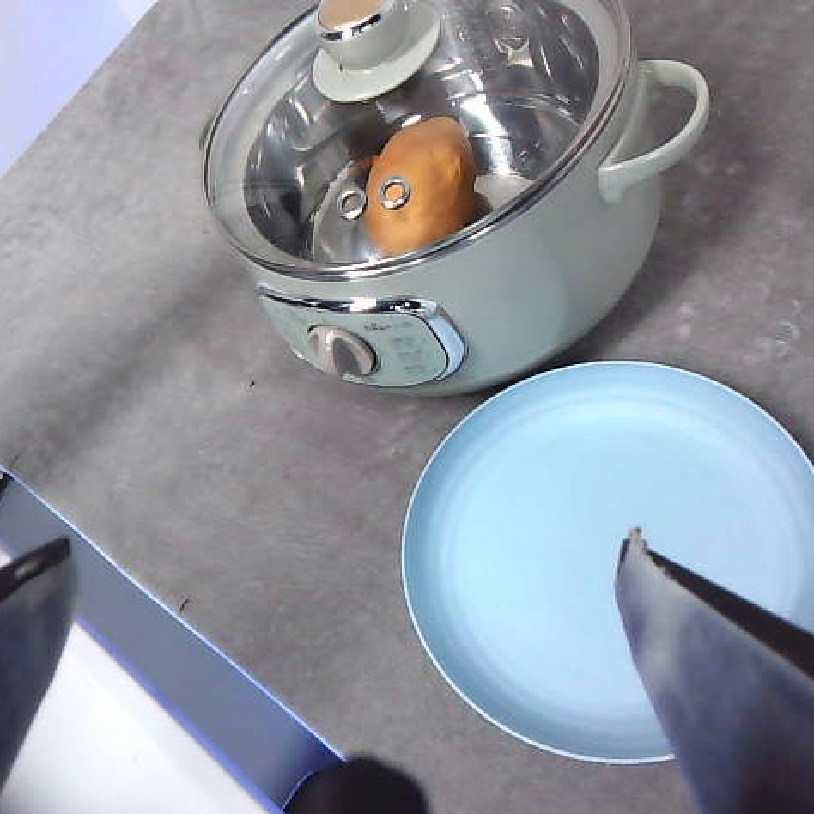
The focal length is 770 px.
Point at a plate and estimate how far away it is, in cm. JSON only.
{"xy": [586, 454], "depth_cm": 41.7}
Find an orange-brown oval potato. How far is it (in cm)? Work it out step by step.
Position in the image: (430, 153)
Edge pixels: (368, 203), (473, 165)
Apparent size = √((473 - 368)² + (203 - 165)²) = 112 px
Physical size ≈ 6.5 cm
Depth = focal length × physical size / apparent size = 770 × 6.5 / 112 = 44.7 cm
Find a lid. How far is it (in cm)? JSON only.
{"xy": [498, 90], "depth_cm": 49.0}
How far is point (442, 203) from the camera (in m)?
0.432
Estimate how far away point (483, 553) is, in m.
0.414
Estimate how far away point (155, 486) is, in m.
0.537
